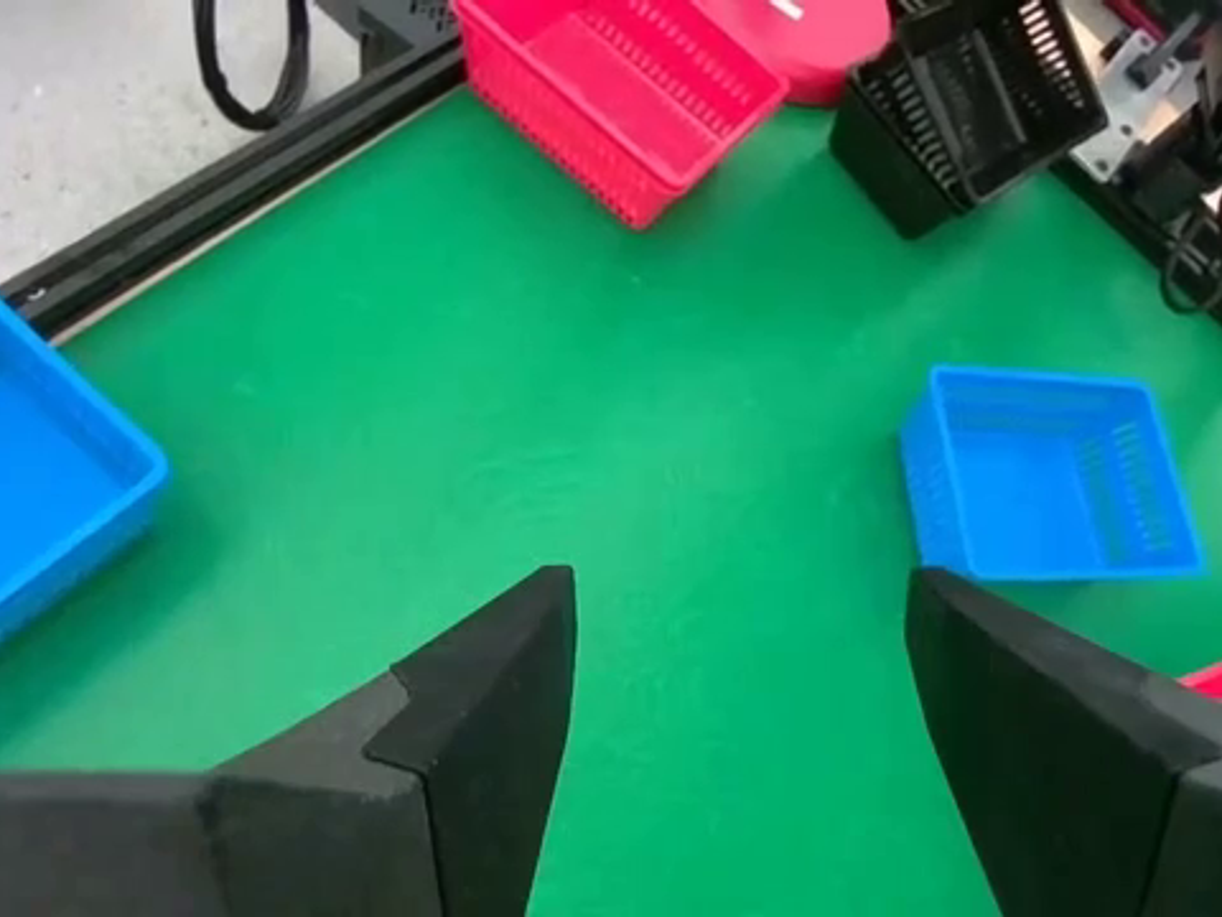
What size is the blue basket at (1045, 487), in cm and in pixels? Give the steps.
True size: about 15.2 cm
Edge pixels: (907, 473), (1177, 473)
Size in pixels = 1177 - 907 = 270 px
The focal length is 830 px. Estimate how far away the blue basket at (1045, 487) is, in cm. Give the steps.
Depth = focal length * true size / size in pixels = 830 * 15.2 / 270 = 46.7 cm
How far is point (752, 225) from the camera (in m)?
0.492
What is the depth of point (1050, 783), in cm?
7.3
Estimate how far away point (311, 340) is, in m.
0.382
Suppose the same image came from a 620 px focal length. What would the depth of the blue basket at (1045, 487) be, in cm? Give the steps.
Depth = focal length * true size / size in pixels = 620 * 15.2 / 270 = 34.9 cm
